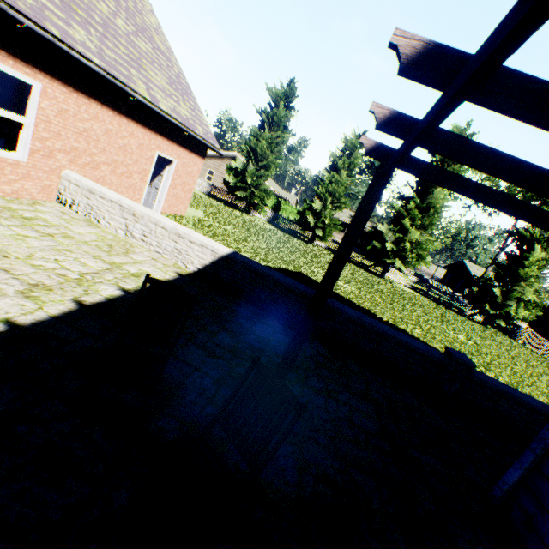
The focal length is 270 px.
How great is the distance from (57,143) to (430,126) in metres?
7.86

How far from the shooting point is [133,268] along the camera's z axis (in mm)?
5211

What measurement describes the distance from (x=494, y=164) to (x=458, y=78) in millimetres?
1207

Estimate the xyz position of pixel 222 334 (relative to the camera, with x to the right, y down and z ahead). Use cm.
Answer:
(-83, 96, 437)

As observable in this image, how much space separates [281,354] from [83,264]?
363cm

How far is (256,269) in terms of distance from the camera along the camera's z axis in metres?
6.04

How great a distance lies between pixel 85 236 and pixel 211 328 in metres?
3.57

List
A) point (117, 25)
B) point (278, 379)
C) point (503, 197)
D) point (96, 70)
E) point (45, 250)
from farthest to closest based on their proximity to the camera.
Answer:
point (117, 25)
point (96, 70)
point (45, 250)
point (503, 197)
point (278, 379)

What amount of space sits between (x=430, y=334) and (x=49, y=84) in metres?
13.8

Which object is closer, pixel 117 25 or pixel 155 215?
pixel 155 215

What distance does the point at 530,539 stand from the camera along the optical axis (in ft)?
9.65

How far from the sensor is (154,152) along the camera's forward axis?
30.2ft

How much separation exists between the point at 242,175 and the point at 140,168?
57.5 ft

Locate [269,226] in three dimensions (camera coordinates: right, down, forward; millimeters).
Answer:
(-446, -4501, 25953)

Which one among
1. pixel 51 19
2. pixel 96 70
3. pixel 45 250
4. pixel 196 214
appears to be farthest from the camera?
pixel 196 214

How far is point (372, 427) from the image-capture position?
379 cm

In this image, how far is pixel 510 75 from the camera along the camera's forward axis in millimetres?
1269

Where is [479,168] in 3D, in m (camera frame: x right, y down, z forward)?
(1.52, -0.78, 2.03)

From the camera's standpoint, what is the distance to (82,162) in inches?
277

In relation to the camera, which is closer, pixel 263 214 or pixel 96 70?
pixel 96 70

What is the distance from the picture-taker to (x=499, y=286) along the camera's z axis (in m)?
23.4

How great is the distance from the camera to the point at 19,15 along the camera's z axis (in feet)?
14.5

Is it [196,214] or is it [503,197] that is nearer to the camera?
[503,197]
